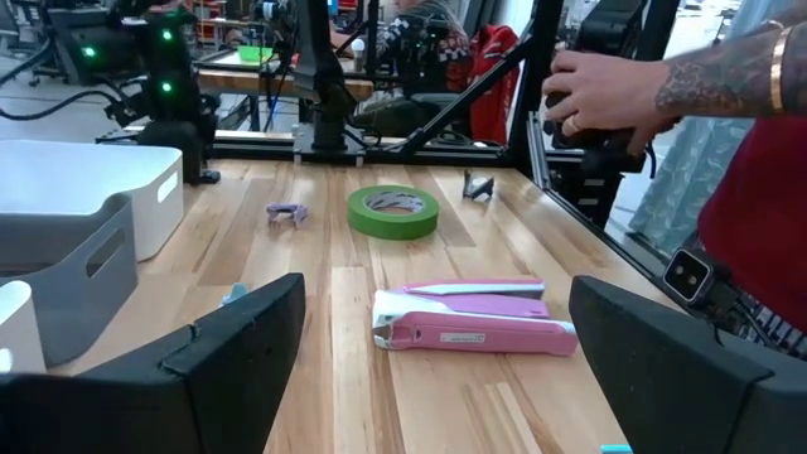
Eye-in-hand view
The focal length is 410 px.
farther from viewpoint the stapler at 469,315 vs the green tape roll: the green tape roll
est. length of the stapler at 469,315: 0.151 m
